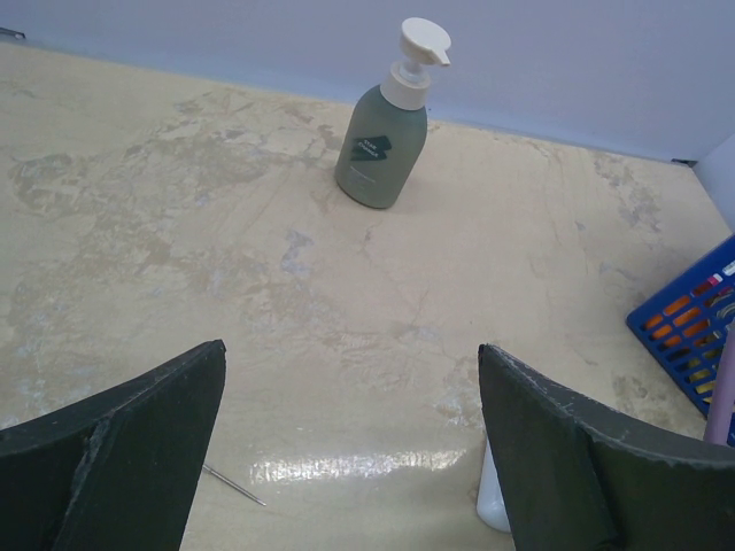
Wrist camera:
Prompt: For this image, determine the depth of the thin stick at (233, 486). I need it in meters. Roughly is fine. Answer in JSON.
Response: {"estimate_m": 0.35}

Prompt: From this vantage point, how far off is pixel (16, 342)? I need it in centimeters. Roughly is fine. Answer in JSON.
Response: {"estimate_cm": 36}

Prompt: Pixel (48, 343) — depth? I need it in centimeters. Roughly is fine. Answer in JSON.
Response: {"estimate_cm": 36}

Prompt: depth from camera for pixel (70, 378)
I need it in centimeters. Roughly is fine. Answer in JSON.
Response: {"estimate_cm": 36}

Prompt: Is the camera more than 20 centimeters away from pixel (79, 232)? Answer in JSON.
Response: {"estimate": true}

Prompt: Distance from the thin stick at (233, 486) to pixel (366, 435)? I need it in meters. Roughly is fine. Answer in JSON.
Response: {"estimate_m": 0.12}

